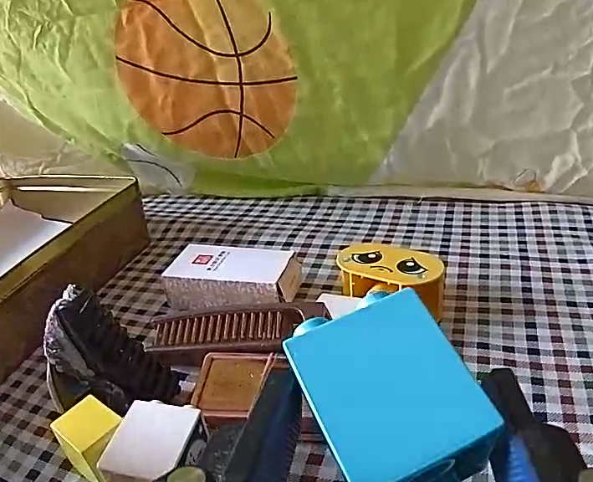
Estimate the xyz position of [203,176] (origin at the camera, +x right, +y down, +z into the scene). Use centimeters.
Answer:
(-8.5, -5.7, 45.8)

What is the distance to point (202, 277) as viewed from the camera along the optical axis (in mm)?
302

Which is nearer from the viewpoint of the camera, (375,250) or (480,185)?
(375,250)

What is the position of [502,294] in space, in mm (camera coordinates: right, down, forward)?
(124, 33, 294)

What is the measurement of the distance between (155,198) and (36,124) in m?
0.152

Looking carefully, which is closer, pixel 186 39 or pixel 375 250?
pixel 375 250

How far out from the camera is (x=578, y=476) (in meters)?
0.071

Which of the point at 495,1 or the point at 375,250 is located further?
the point at 495,1

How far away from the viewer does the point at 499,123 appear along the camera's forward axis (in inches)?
14.50

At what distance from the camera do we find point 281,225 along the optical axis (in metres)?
0.413

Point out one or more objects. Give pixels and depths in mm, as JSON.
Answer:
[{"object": "brown flat case", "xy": [231, 384], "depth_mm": 228}, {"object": "tilted blue toy block", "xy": [393, 401], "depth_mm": 94}, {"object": "white block", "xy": [151, 447], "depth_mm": 178}, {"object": "white carton", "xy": [231, 279], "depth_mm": 296}, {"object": "dark brush", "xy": [105, 351], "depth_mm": 213}, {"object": "yellow face block", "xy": [389, 275], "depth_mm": 273}]

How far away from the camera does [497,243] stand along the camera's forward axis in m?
0.351

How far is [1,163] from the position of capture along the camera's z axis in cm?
49.2

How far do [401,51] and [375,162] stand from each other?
0.092 m

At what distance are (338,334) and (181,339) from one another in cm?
17.4

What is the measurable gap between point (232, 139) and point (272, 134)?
34 mm

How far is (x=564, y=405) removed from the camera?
0.206 metres

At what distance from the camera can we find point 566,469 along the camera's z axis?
0.074 meters
